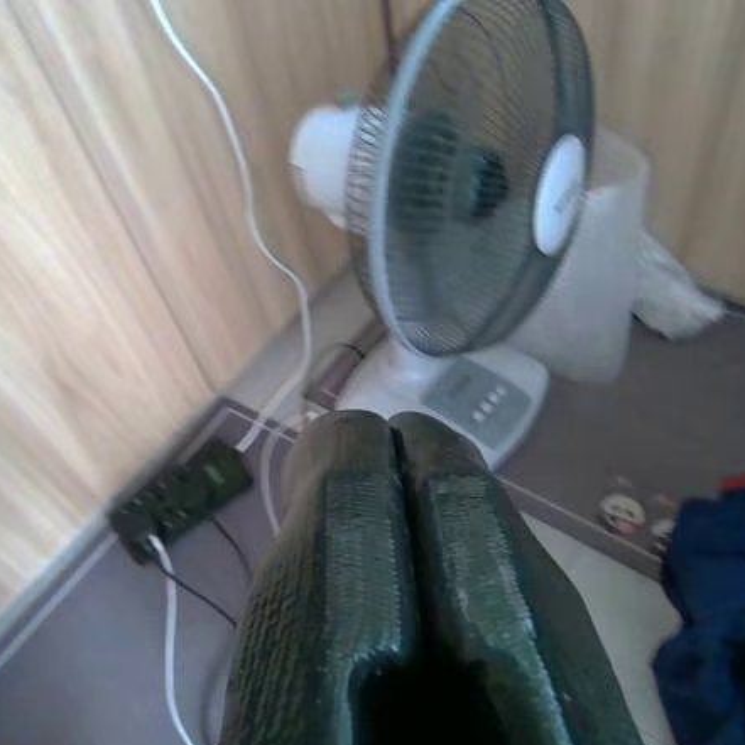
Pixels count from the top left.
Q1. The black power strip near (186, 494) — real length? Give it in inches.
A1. 7.8 in.

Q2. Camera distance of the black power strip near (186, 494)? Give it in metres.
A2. 0.940 m.

